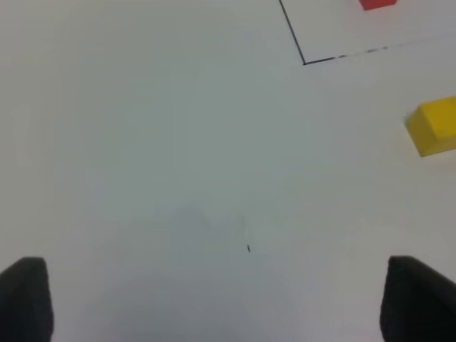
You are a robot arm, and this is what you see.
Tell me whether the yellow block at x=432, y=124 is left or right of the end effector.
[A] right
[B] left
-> A
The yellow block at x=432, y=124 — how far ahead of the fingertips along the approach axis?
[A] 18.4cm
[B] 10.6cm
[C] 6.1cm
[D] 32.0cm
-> D
